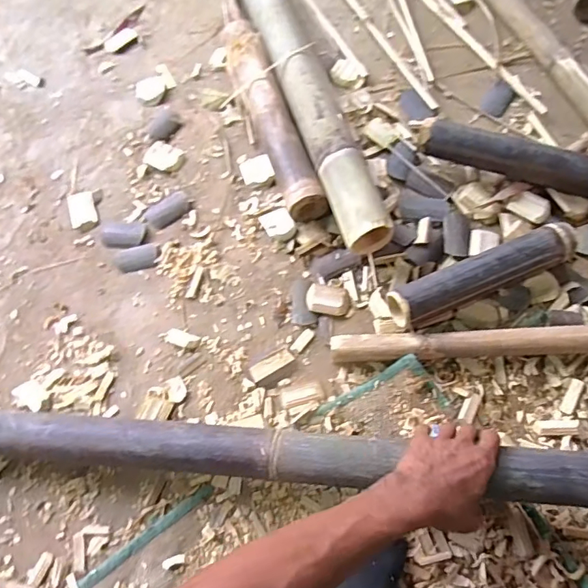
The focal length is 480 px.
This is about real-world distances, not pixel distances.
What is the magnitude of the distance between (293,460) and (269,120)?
521 mm

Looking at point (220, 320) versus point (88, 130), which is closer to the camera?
point (220, 320)

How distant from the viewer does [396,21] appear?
902mm

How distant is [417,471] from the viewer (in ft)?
1.439

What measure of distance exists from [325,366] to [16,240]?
1.749ft

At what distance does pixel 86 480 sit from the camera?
0.619m

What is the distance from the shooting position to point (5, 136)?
2.934 feet

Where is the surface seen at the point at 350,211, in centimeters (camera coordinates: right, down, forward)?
(7.8, -10.8, 66.8)

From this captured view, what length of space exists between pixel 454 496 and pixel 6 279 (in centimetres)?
71.4

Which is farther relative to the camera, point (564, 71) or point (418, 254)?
point (564, 71)

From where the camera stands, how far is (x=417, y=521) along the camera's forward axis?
1.294 ft

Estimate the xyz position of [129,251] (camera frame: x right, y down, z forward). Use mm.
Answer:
(-252, -60, 766)

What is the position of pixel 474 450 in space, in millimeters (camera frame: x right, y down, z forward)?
(185, 161, 466)

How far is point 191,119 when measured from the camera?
868mm

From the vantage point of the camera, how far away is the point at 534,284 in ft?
2.178

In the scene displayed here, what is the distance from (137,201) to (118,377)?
29.4 centimetres

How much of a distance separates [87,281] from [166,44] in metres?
0.490

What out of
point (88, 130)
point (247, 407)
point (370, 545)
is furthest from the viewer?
point (88, 130)

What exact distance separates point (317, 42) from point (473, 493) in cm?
80.9

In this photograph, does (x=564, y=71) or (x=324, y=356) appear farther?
(x=564, y=71)

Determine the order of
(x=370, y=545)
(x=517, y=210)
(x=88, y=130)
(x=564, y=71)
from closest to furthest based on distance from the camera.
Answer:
1. (x=370, y=545)
2. (x=517, y=210)
3. (x=564, y=71)
4. (x=88, y=130)

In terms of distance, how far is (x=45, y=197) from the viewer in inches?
32.58

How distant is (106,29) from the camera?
0.987 m
